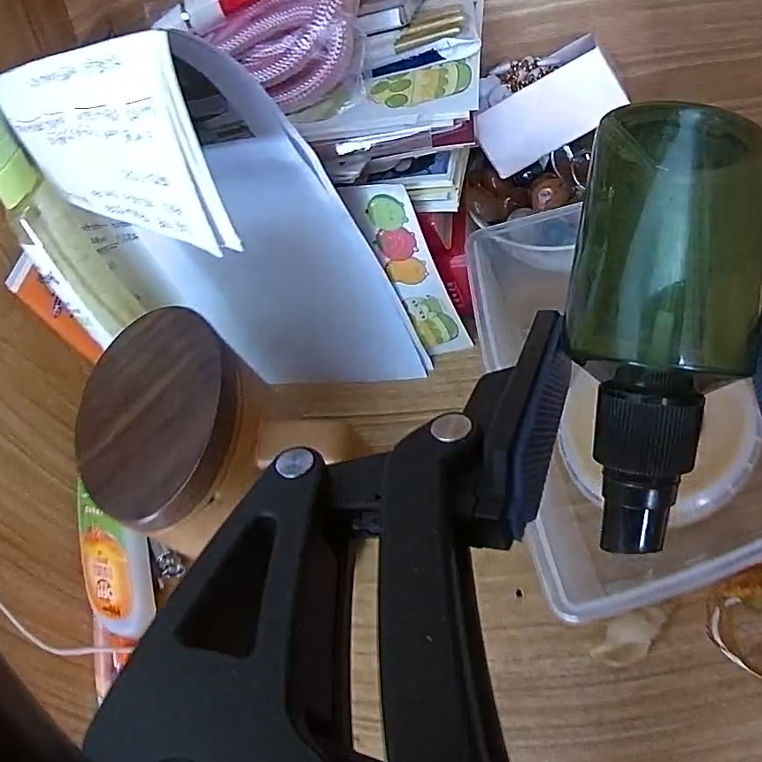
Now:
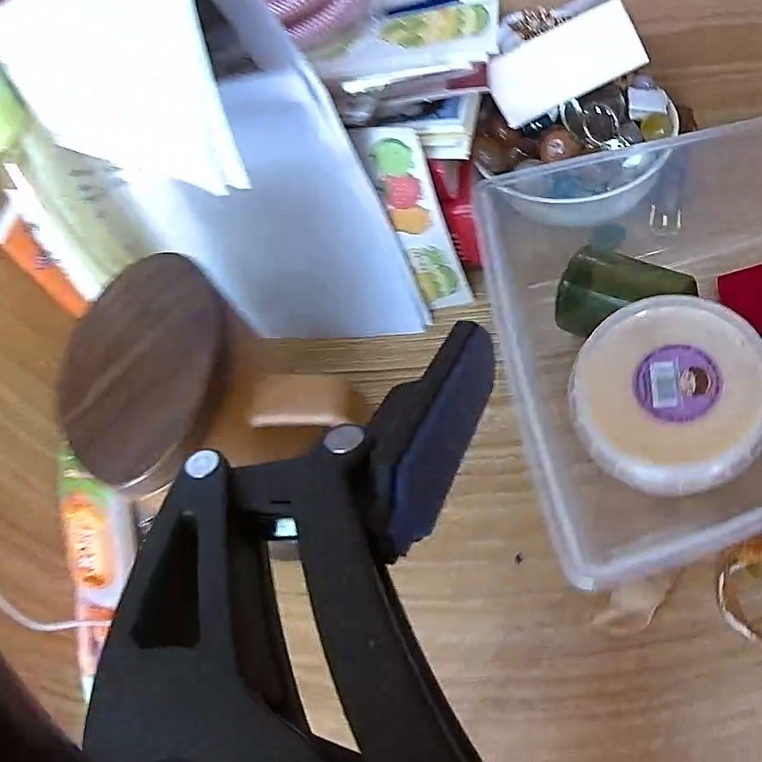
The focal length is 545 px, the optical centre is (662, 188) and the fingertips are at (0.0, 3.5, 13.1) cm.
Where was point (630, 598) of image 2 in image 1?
[625, 632]
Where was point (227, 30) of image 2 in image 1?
[219, 98]
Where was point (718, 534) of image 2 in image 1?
[708, 569]
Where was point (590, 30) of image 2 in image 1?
[572, 79]
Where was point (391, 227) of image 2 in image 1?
[388, 279]
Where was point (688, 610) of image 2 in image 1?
[684, 644]
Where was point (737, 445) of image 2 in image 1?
[721, 479]
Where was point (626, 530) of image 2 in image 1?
[617, 566]
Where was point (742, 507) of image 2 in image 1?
[734, 544]
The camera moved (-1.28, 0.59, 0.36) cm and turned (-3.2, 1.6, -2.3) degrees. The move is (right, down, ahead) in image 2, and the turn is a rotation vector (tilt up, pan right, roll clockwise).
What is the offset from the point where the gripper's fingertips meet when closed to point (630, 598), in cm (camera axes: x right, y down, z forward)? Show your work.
In image 1: (625, 632)
Lens distortion: too large to triangulate
Depth ≈ 15.5 cm
Right of the camera ≈ -1.2 cm
Down from the camera ≈ 14.8 cm
Offset = (right, down, depth) - fingertips = (-1.2, 14.8, 15.5) - (0.0, 3.5, 13.1) = (-1.2, 11.3, 2.4) cm
Between the fingers? no
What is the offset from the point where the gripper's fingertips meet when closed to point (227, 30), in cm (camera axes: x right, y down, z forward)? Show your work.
In image 1: (219, 98)
Lens distortion: too large to triangulate
Depth ≈ 11.9 cm
Right of the camera ≈ -13.0 cm
Down from the camera ≈ -4.7 cm
Offset = (right, down, depth) - fingertips = (-13.0, -4.7, 11.9) - (0.0, 3.5, 13.1) = (-13.0, -8.2, -1.2) cm
Between the fingers? no
